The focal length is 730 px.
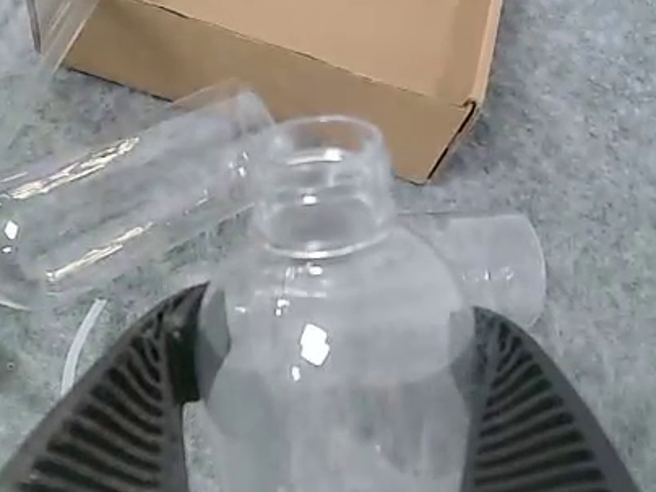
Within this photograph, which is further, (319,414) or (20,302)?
(20,302)

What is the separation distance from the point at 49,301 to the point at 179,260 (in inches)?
1.64

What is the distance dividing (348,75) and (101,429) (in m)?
0.165

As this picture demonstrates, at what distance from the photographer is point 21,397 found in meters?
0.224

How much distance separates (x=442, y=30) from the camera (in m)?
0.323

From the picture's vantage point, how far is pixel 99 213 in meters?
0.252

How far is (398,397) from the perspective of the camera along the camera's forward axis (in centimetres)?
11.2

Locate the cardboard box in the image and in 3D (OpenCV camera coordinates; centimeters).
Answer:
(265,67), at (-2.1, -6.0, 24.5)

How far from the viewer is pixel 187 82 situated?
26.4 cm

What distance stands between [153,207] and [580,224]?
0.167 metres

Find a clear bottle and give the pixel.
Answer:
[328,426]

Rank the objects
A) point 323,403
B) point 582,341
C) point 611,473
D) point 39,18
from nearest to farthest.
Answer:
point 611,473 → point 323,403 → point 39,18 → point 582,341

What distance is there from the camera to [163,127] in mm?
248

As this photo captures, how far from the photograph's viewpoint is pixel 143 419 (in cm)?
10.3

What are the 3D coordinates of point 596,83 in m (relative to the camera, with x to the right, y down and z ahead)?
(0.125, -0.075, 0.331)

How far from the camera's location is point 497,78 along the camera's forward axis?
319 mm

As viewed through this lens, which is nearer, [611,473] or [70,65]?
[611,473]

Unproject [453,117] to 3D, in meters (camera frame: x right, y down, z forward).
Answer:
(0.043, -0.043, 0.244)

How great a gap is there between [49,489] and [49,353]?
0.153 meters
